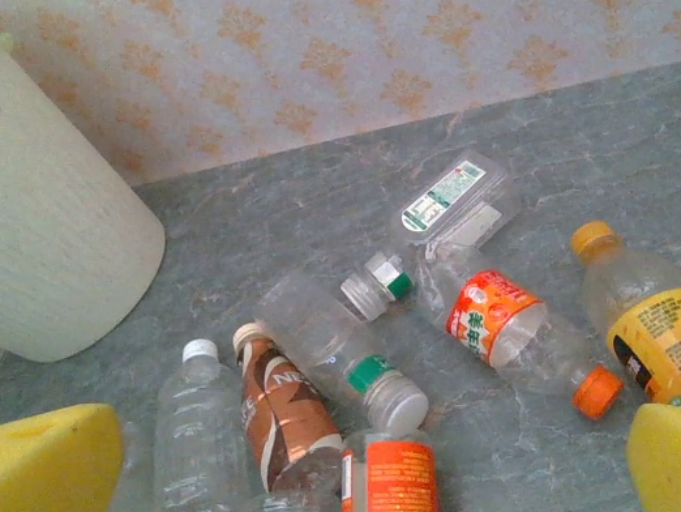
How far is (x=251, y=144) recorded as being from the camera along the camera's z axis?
67.2 cm

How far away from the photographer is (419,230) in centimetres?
39.9

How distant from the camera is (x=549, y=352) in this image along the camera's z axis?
31.4 centimetres

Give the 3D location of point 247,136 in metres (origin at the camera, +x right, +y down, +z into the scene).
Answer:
(-0.120, -0.155, 0.663)

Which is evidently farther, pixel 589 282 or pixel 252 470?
pixel 252 470

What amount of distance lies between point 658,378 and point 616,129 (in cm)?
26.5

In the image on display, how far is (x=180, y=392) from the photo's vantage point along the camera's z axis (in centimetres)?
40.8

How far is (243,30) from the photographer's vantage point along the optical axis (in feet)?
1.773

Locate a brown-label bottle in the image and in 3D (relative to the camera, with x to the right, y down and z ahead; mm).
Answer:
(283,410), at (-38, 105, 354)

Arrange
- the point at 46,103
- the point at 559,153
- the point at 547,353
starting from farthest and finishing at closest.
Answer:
the point at 46,103
the point at 559,153
the point at 547,353

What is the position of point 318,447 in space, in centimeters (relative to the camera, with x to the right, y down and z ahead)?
(-1.3, 12.1, 32.8)

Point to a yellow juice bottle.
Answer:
[668,332]

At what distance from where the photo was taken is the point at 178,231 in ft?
2.118

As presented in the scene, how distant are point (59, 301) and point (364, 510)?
1.288ft

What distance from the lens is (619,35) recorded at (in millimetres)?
460

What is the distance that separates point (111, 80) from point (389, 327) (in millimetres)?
471

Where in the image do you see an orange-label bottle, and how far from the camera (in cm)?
(390, 502), 28.8 cm

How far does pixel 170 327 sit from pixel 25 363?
207 mm

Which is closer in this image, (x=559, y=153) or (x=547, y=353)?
(x=547, y=353)

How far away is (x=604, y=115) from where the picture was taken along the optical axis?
1.520 feet
